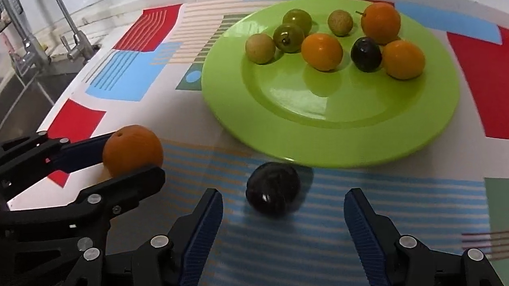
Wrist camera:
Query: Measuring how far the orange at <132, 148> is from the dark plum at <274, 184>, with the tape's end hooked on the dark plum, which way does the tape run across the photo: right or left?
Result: left
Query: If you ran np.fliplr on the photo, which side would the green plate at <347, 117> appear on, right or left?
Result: left
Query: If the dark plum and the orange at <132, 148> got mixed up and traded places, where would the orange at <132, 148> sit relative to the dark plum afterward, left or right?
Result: right
